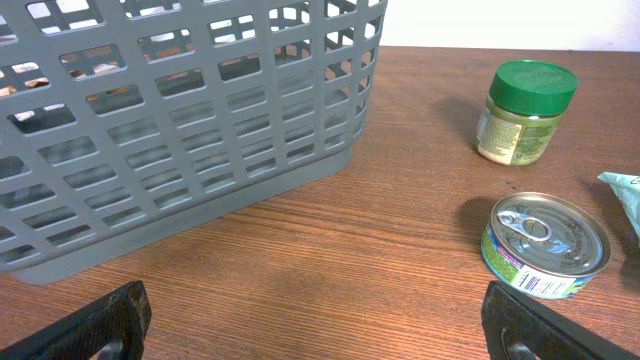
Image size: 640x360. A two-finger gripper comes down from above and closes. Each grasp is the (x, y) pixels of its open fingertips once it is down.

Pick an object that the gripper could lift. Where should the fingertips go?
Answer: [[478, 219], [601, 290]]

